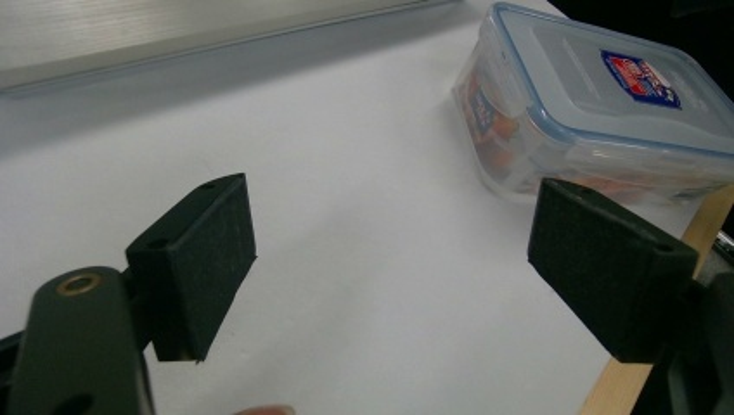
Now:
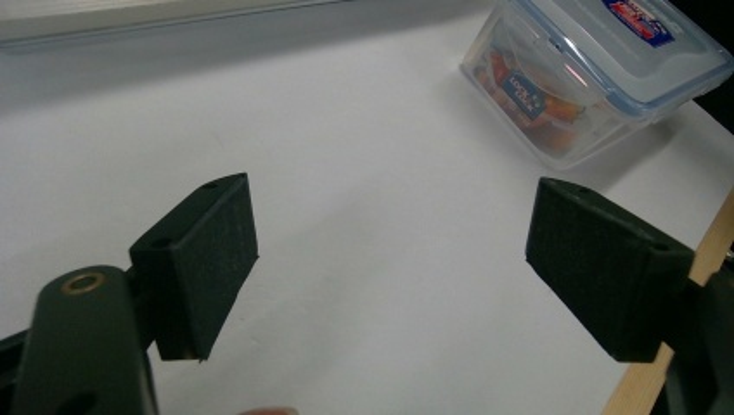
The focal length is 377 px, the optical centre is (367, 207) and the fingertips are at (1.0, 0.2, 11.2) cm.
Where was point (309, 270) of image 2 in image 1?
[299, 281]
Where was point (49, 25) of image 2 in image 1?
[48, 69]
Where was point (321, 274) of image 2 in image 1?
[311, 284]
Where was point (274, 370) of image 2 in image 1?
[266, 378]
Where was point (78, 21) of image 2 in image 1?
[75, 64]
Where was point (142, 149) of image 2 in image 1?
[135, 177]
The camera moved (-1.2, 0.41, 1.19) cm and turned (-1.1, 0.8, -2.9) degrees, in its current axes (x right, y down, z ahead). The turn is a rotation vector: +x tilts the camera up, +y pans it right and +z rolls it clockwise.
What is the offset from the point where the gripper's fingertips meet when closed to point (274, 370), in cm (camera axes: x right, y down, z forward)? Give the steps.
In image 1: (266, 378)
Lens distortion: small
Corrected for the turn = (266, 378) rotated by (1.1, -0.8, 2.9) degrees = (253, 365)
Parallax in x = 253 − 274 = -21 px
Pixels from centre = 253 − 367 = -114 px
Depth = (focal length × move right − pixels from centre × move ahead) / parallax = (377 × (-1.2) − (-114) × 1.19) / (-21) = (-452.4 − (-135.66)) / (-21) = -316.74 / (-21) = 15.1 cm
Right of the camera = (x − centre x) × depth / focal length = (274 − 367) × 15.1 / 377 = -3.7 cm
Down from the camera = (y − centre y) × depth / focal length = (370 − 207) × 15.1 / 377 = 6.5 cm
From the fingertips = (right, down, depth) − fingertips = (-3.7, 6.5, 15.1) − (1.0, 0.2, 11.2) = (-4.7, 6.3, 3.9) cm
Between the fingers? no
